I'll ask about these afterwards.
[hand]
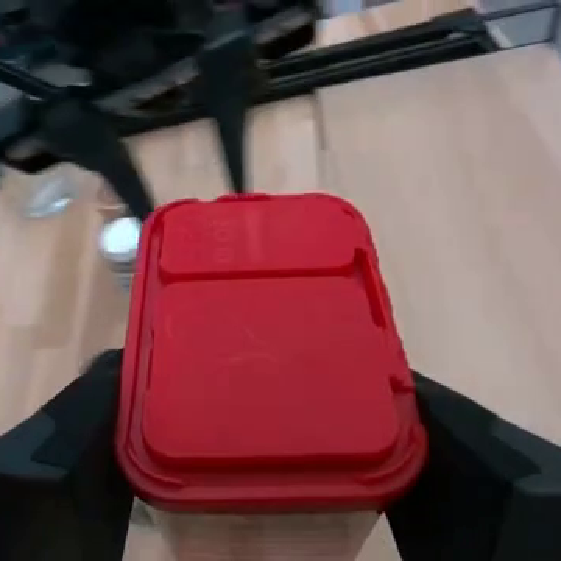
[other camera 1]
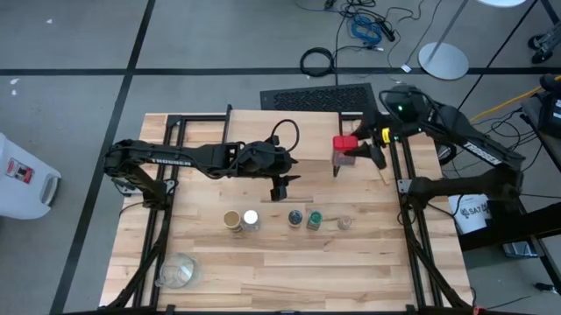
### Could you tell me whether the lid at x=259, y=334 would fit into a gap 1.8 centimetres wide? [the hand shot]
no

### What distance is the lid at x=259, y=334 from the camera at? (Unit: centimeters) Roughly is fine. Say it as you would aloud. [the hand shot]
eight centimetres

